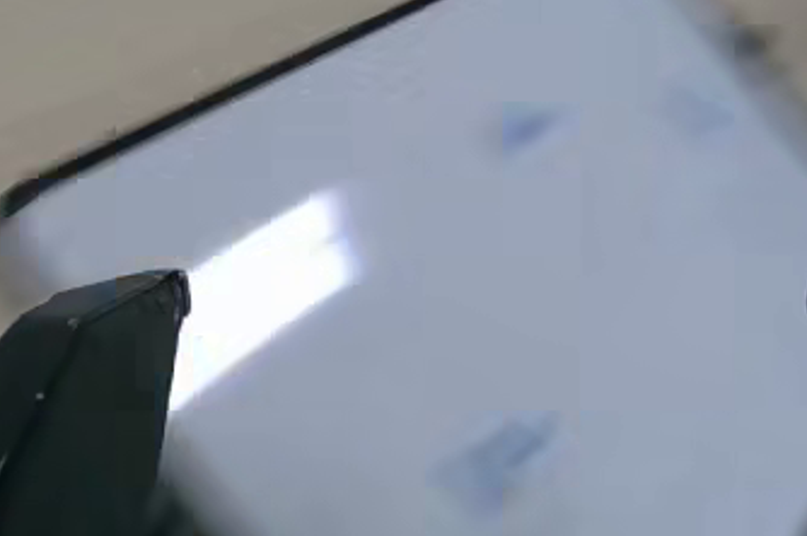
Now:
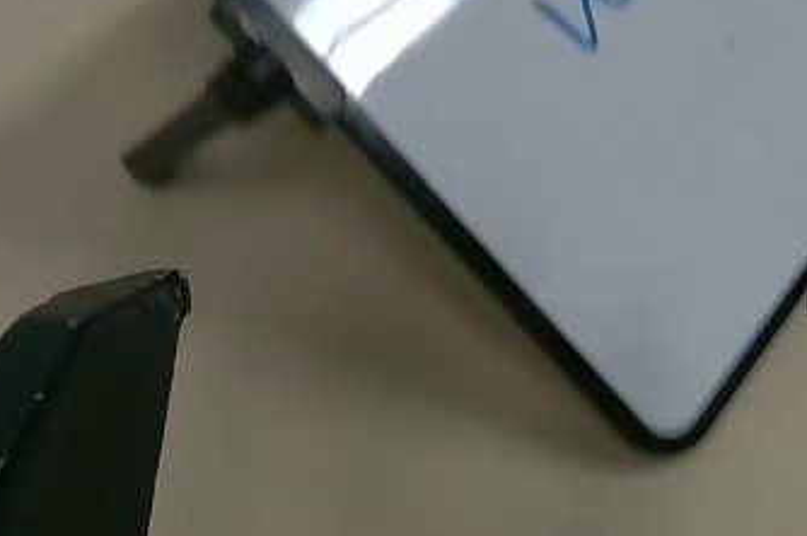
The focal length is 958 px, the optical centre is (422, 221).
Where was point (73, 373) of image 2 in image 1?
on the gripper
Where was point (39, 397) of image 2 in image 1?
on the gripper
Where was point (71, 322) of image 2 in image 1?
on the gripper
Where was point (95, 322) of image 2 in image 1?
on the gripper
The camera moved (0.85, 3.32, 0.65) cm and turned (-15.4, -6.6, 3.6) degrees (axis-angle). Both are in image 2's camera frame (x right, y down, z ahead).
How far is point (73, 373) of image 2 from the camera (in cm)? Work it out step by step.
Match in image 1: it moves with the camera, so can't triangulate
Depth by eye ≈ 7.2 cm
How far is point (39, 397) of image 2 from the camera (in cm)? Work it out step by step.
Match in image 1: it moves with the camera, so can't triangulate
Depth by eye ≈ 6.8 cm
